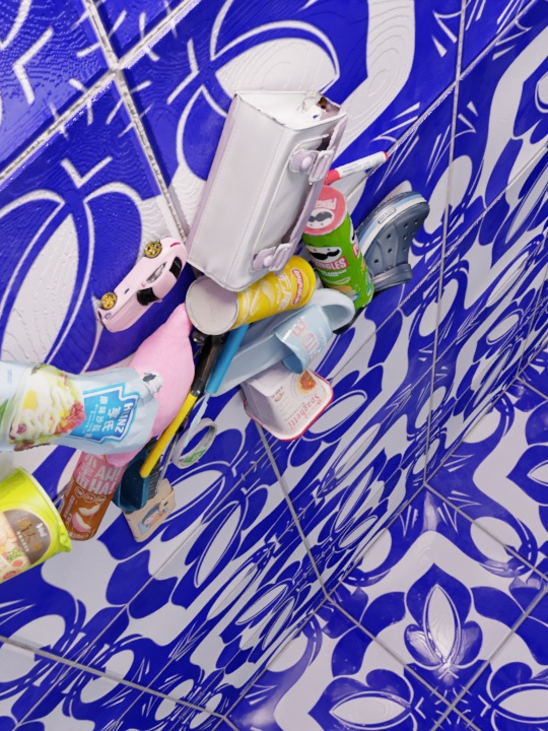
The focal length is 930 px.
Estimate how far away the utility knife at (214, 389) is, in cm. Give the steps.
Edge pixels: (232, 330), (190, 463)
Physical size parallel to the image plane: about 18.1 cm
Apparent size = sqrt((232 - 190)^2 + (463 - 330)^2) = 139 px
Depth = focal length * physical size / apparent size = 930 * 18.1 / 139 = 121.1 cm
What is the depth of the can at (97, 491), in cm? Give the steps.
Edge pixels: (106, 456), (69, 536)
Physical size parallel to the image plane: about 10.9 cm
Apparent size = sqrt((106 - 69)^2 + (536 - 456)^2) = 88 px
Depth = focal length * physical size / apparent size = 930 * 10.9 / 88 = 115.2 cm
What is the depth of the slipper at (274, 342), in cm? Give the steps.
Edge pixels: (212, 394), (351, 320)
Physical size parallel to the image plane: about 21.5 cm
Apparent size = sqrt((351 - 212)^2 + (394 - 320)^2) = 157 px
Depth = focal length * physical size / apparent size = 930 * 21.5 / 157 = 127.4 cm
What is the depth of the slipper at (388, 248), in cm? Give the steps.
Edge pixels: (402, 191), (374, 293)
Physical size parallel to the image plane: about 15.9 cm
Apparent size = sqrt((402 - 374)^2 + (293 - 191)^2) = 106 px
Depth = focal length * physical size / apparent size = 930 * 15.9 / 106 = 139.5 cm
